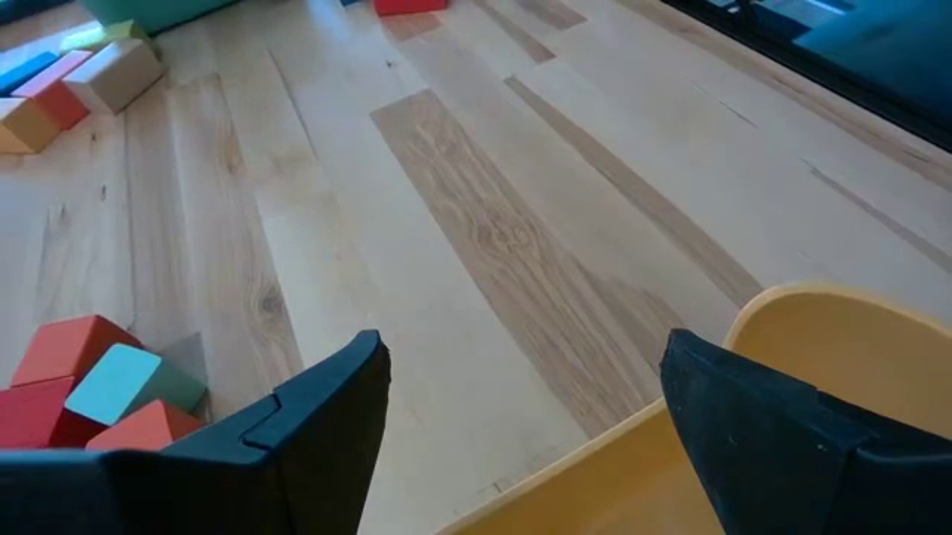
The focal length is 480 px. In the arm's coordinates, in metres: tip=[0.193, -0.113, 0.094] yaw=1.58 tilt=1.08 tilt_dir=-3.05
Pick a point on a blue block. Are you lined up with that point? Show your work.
Blue block: at (130, 379)
Going straight down, the gripper lands at: (545, 483)
Error right in the image ≈ -0.162 m
Error up in the image ≈ 0.035 m
Image right, in the arm's axes = (cos(yaw), sin(yaw)) = (cos(1.58), sin(1.58)) = (-0.009, 1.000)
Image up, in the arm's axes = (-sin(yaw), cos(yaw)) = (-1.000, -0.009)
Move = error right × image right + error up × image up = -0.162 × (-0.009, 1.000) + 0.035 × (-1.000, -0.009) = (-0.034, -0.162) m
Target = tip + move = (0.193, -0.113) + (-0.034, -0.162) = (0.159, -0.275) m
Length of the move = √((-0.034)² + (-0.162)²) = 0.166 m
Lined up (within 0.02 m)? 0.166 ≥ 0.02, so no
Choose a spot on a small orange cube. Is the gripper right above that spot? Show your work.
Small orange cube: at (156, 424)
Going straight down, the gripper lands at: (545, 483)
Error right in the image ≈ -0.142 m
Error up in the image ≈ 0.016 m
Image right, in the arm's axes = (cos(yaw), sin(yaw)) = (cos(1.58), sin(1.58)) = (-0.009, 1.000)
Image up, in the arm's axes = (-sin(yaw), cos(yaw)) = (-1.000, -0.009)
Move = error right × image right + error up × image up = -0.142 × (-0.009, 1.000) + 0.016 × (-1.000, -0.009) = (-0.015, -0.142) m
Target = tip + move = (0.193, -0.113) + (-0.015, -0.142) = (0.178, -0.255) m
Length of the move = √((-0.015)² + (-0.142)²) = 0.143 m
Lined up (within 0.02 m)? 0.143 ≥ 0.02, so no
